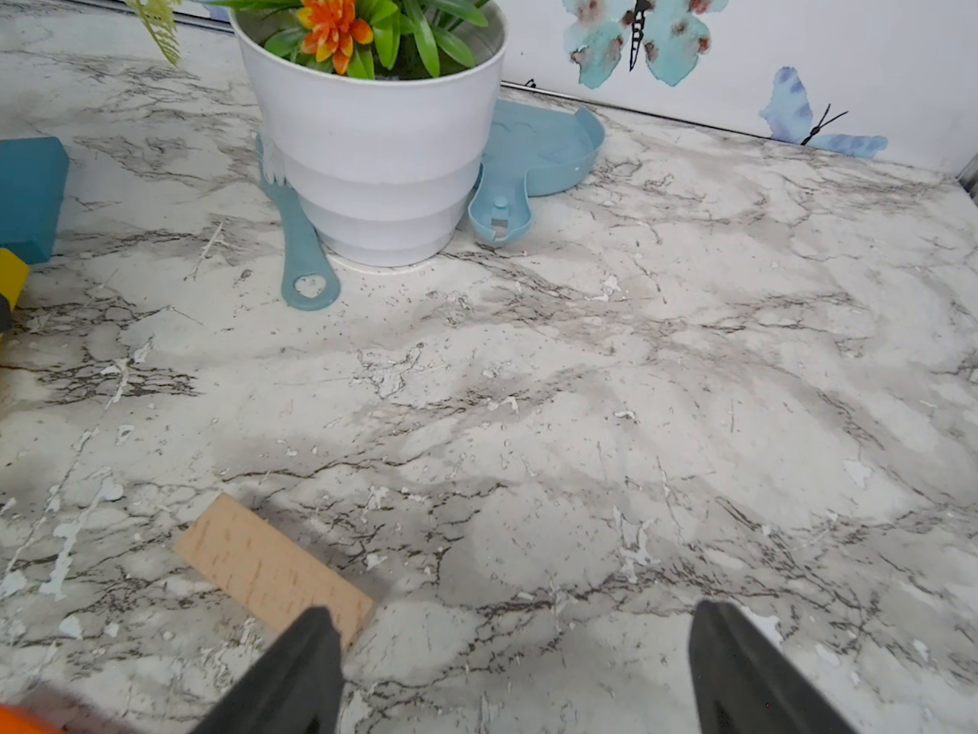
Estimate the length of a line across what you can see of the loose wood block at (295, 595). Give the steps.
Physical size ≈ 7.5 cm
Edge pixels: (194, 522), (356, 639)
Size in the image = √((356 − 194)² + (639 − 522)²) = 200 px
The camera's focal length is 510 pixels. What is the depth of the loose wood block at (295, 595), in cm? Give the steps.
Depth = focal length × physical size ÷ size in the image = 510 × 7.5 ÷ 200 = 19.1 cm
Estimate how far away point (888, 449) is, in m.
0.283
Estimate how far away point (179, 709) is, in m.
0.174
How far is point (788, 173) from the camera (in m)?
0.443
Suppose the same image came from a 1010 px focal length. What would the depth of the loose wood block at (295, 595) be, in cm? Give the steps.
Depth = focal length × physical size ÷ size in the image = 1010 × 7.5 ÷ 200 = 37.9 cm
